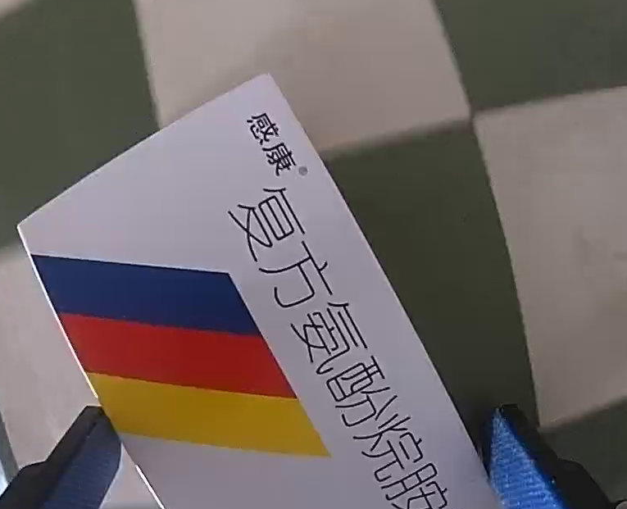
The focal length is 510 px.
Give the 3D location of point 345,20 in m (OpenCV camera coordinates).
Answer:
(0.007, -0.052, 0.102)

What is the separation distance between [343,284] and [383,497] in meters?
0.045

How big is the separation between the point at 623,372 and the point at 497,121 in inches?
2.51

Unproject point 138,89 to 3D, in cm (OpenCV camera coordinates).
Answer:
(-4.0, -3.8, 10.7)

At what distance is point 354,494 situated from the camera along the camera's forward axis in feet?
0.309

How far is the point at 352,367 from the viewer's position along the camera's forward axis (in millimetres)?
96

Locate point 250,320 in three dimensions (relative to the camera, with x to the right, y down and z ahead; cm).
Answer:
(-1.2, 1.3, 9.6)

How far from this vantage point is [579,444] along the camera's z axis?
99mm

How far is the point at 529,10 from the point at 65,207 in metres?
0.112

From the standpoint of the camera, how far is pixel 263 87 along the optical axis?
0.098 m

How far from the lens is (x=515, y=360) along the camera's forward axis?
0.331 ft

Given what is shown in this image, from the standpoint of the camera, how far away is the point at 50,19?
109 mm

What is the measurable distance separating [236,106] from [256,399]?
0.059 m

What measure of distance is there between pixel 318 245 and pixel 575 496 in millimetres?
66

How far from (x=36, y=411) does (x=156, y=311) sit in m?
0.052

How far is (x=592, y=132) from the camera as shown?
0.098 metres

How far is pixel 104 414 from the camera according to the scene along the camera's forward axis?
0.316 feet

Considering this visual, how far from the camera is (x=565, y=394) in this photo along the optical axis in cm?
9.9
